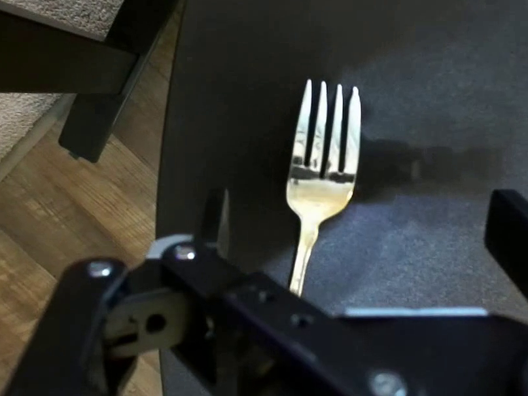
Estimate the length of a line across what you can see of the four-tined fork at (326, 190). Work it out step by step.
Physical size ≈ 2.6 cm
Edge pixels: (286, 184), (352, 195)
Size in pixels = √((352 - 286)² + (195 - 184)²) = 67 px
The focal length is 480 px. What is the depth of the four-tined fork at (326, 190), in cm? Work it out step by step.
Distance = focal length × physical size / size in pixels = 480 × 2.6 / 67 = 18.6 cm
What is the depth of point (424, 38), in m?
0.20
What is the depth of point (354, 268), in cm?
20.9
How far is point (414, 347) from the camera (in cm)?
8.7
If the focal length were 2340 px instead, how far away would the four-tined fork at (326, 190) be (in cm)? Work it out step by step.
Distance = focal length × physical size / size in pixels = 2340 × 2.6 / 67 = 90.8 cm
